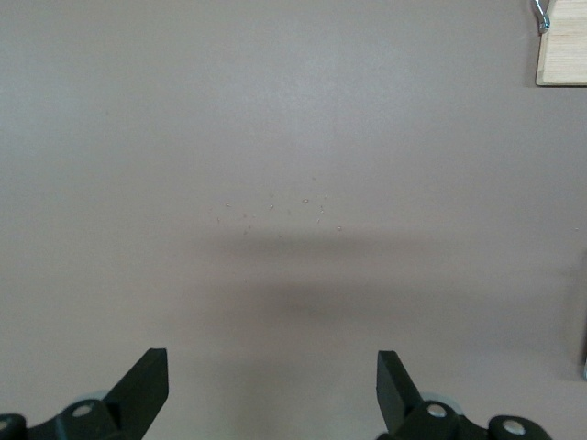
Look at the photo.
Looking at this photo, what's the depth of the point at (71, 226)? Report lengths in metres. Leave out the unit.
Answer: 0.540
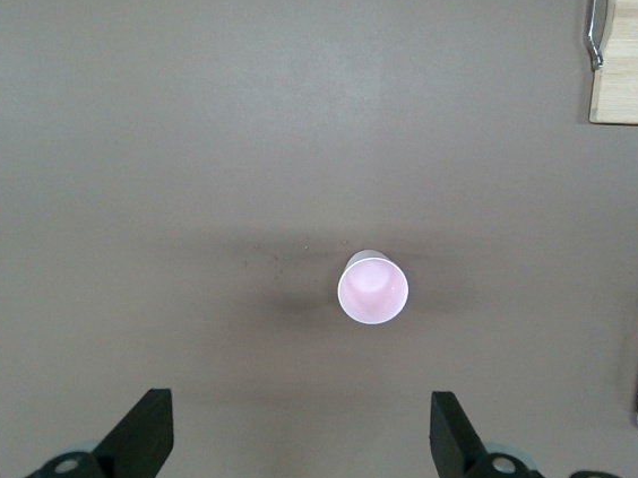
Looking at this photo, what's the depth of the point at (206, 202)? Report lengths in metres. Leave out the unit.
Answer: 0.557
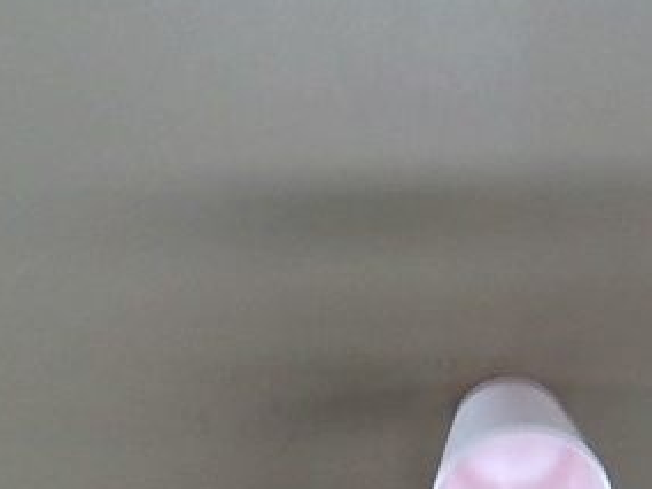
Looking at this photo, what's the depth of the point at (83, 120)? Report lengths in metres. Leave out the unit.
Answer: 0.438
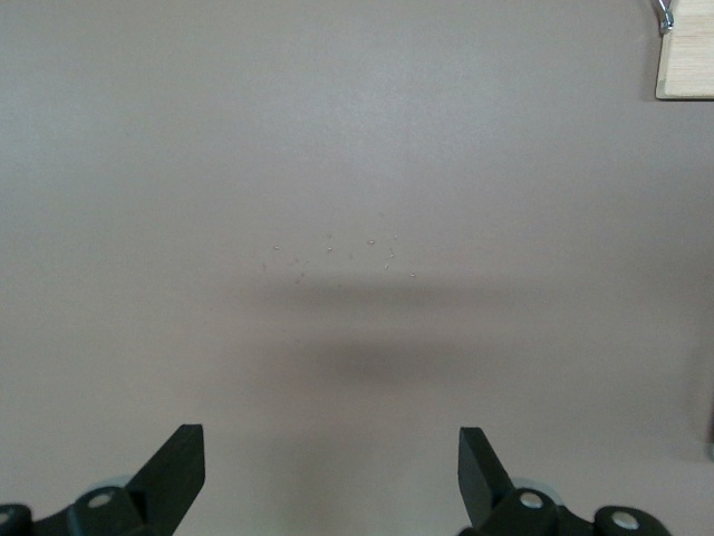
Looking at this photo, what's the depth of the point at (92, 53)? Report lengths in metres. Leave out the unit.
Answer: 0.486
